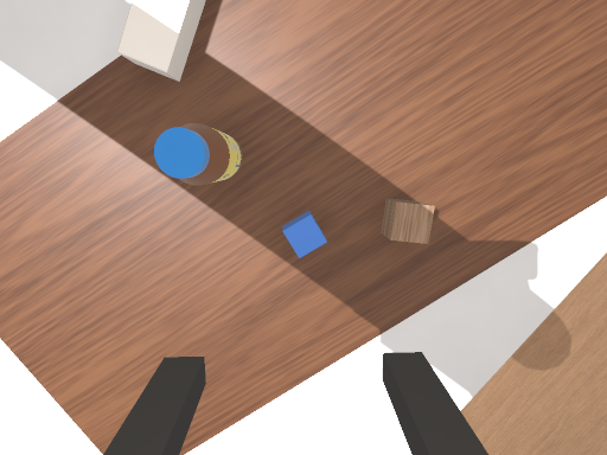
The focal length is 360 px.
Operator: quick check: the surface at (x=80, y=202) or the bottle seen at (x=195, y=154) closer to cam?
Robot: The bottle seen at (x=195, y=154)
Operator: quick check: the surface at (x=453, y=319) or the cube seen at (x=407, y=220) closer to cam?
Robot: The cube seen at (x=407, y=220)
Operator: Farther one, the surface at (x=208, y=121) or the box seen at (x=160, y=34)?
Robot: The surface at (x=208, y=121)
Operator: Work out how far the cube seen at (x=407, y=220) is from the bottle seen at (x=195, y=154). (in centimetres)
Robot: 19.1 cm
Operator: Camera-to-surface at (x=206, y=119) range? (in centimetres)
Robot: 33.3 cm
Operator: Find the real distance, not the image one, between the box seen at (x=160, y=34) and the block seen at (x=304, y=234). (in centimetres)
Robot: 19.8 cm
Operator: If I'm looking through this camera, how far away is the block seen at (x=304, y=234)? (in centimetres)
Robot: 32.5 cm
